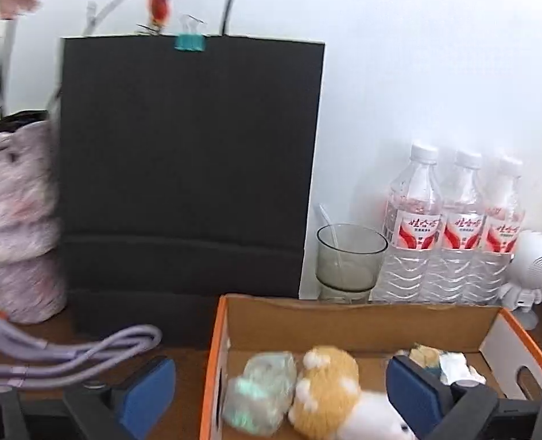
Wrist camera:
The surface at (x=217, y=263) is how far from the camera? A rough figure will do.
approximately 427 mm
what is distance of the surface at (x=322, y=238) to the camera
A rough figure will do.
approximately 518 mm
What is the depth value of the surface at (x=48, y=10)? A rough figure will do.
approximately 417 mm
